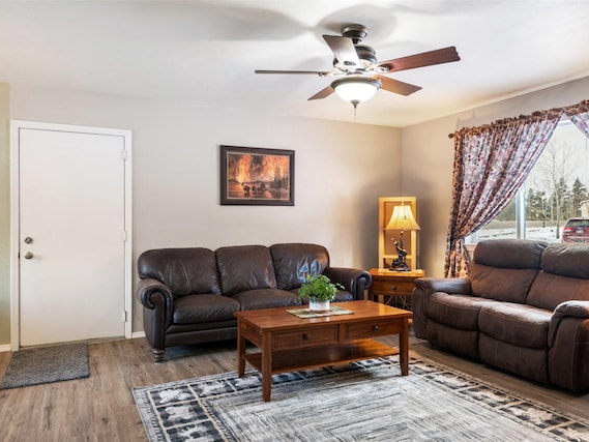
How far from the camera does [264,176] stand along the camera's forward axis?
504cm

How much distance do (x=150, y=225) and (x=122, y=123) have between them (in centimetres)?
106

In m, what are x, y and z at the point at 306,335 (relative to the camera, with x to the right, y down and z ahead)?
(0.08, 0.78, 2.94)

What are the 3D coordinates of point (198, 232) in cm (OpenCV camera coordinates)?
(-105, 12, 469)

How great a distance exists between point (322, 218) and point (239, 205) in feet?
3.64

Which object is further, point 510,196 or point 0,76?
point 510,196

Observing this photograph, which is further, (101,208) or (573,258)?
(101,208)

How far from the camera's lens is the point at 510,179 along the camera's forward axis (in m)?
4.36

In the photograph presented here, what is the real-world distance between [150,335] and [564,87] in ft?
14.0

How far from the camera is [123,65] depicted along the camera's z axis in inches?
137

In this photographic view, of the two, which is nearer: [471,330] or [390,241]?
[471,330]

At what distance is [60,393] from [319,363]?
1780 millimetres

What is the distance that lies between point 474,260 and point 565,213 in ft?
3.00

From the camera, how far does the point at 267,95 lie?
4.35 metres

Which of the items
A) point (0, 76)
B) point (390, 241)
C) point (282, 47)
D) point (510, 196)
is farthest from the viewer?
point (390, 241)

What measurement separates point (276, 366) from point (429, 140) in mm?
3736

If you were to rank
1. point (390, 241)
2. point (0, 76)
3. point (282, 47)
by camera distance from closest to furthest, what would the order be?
point (282, 47) → point (0, 76) → point (390, 241)

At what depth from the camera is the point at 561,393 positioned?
2923 millimetres

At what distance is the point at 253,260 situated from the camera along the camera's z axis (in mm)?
4629

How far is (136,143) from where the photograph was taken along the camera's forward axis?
14.5 ft

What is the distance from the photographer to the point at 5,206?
390cm

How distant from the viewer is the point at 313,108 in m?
4.85

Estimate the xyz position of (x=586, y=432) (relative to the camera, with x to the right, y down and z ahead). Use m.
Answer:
(1.60, 1.16, 2.39)
